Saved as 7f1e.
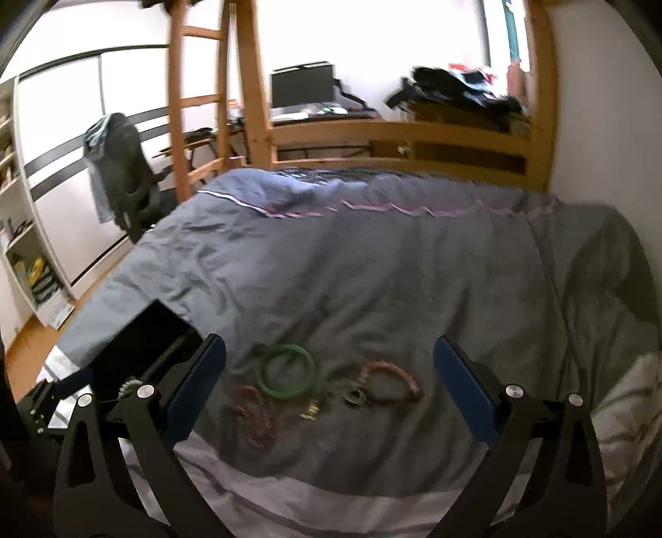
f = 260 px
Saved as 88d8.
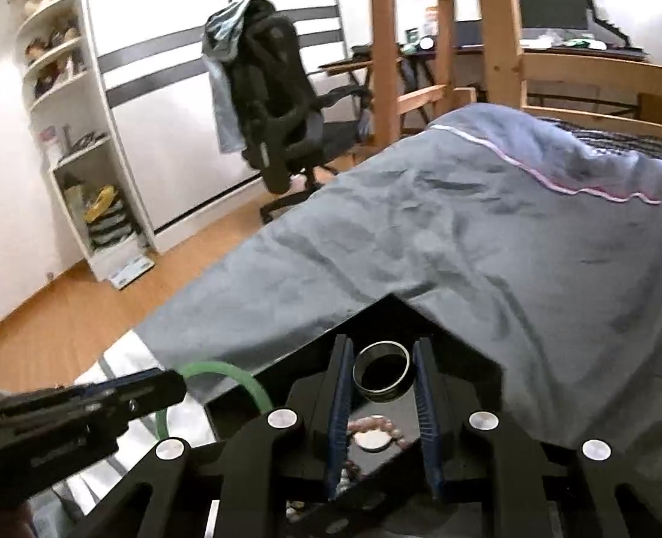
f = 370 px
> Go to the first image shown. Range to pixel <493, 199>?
The depth is 52 cm.
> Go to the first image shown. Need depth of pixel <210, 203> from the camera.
It's about 55 cm away.
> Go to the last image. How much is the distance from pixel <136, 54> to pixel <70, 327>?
approx 148 cm
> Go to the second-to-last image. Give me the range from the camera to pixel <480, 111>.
Around 68 cm.
